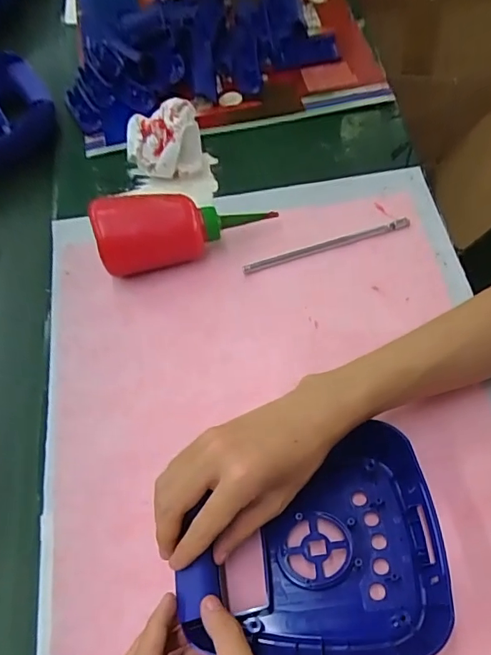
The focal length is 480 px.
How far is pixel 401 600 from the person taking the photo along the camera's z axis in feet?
0.937

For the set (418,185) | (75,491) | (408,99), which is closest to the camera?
(75,491)

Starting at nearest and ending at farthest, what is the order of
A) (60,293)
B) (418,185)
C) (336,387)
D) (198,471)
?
1. (198,471)
2. (336,387)
3. (60,293)
4. (418,185)

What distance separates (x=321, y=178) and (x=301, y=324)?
0.191m

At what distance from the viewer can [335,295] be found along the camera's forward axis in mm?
478

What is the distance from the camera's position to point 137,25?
702 millimetres

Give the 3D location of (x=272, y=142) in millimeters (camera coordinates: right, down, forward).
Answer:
(36, -198, 628)

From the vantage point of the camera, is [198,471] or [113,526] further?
[113,526]

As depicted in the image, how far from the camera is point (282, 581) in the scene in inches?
12.02

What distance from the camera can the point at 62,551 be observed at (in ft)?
1.127

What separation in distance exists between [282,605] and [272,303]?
0.276 meters

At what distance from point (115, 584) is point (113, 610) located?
1.9cm

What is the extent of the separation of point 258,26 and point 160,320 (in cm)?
44.8

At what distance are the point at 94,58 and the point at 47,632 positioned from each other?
0.644m

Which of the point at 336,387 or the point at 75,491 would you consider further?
the point at 75,491

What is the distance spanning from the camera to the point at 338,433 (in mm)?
312

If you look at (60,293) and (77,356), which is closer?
(77,356)

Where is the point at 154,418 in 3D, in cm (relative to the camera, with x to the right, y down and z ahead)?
(-7.7, 8.1, 41.0)

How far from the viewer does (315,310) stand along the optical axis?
46.7 cm

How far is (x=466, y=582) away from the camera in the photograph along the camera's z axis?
11.68 inches

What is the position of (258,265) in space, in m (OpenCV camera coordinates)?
(0.016, -0.052, 0.502)

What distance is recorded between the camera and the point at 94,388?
1.431ft

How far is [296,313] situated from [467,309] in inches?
6.03
